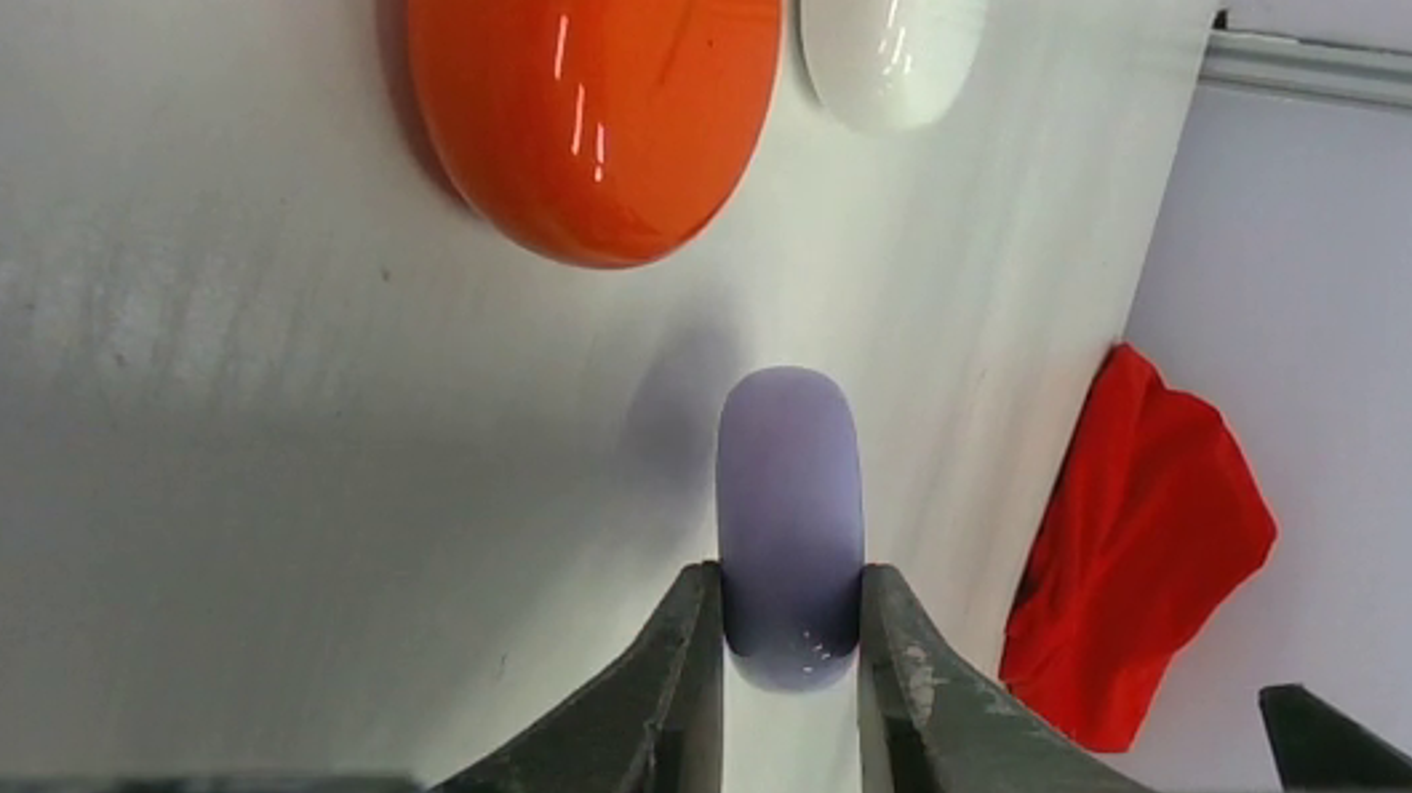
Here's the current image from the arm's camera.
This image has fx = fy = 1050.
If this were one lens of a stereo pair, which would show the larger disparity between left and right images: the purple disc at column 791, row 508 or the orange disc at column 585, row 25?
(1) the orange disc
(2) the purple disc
(1)
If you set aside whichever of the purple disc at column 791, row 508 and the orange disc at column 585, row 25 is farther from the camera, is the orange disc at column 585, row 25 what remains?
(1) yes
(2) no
(1)
